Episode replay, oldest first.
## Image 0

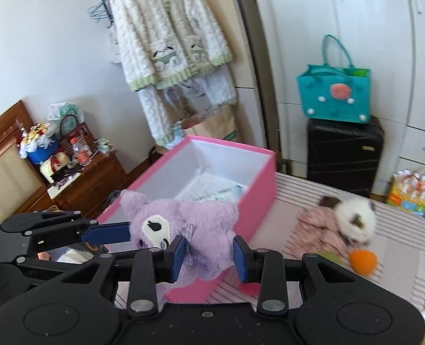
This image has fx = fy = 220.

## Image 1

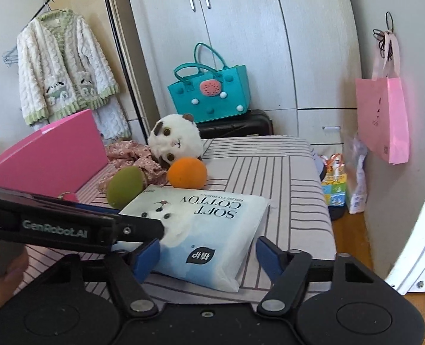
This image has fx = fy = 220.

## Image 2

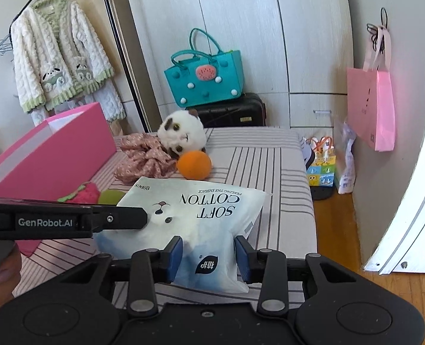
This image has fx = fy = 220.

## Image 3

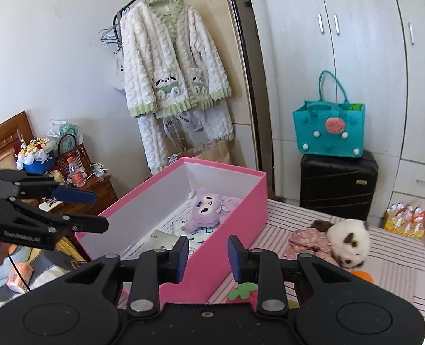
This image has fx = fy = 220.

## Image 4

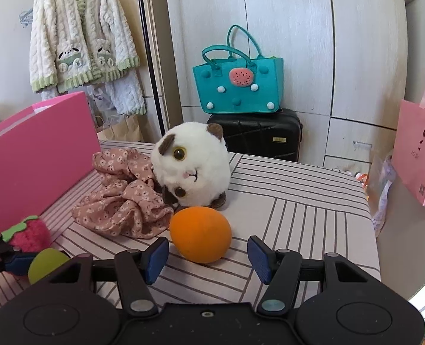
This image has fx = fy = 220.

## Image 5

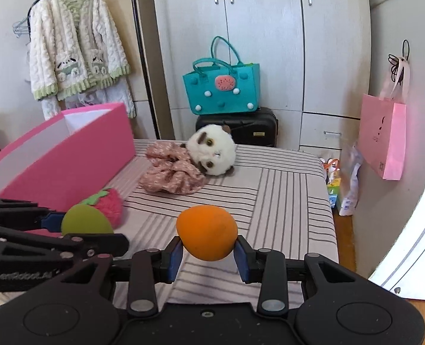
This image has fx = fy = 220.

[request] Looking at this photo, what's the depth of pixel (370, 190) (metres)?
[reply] 0.836 m
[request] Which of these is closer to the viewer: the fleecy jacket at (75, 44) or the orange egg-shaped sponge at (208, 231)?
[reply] The orange egg-shaped sponge
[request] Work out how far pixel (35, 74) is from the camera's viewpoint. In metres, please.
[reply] 0.715 m
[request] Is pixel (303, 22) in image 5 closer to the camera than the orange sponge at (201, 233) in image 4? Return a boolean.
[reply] False
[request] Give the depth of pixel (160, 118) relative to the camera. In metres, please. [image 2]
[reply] 1.269 m
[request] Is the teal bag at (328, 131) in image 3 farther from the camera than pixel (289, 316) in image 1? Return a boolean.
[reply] True
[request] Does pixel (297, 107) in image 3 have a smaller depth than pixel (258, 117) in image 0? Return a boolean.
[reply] True
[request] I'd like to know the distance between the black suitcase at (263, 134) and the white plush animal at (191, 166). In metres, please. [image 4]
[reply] 0.646 m
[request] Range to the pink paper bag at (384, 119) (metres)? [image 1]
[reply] 0.526 m
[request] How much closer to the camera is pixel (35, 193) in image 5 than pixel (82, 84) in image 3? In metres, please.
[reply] 1.023 m
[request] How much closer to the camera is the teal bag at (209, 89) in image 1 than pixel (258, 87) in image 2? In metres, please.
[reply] 0.192 m
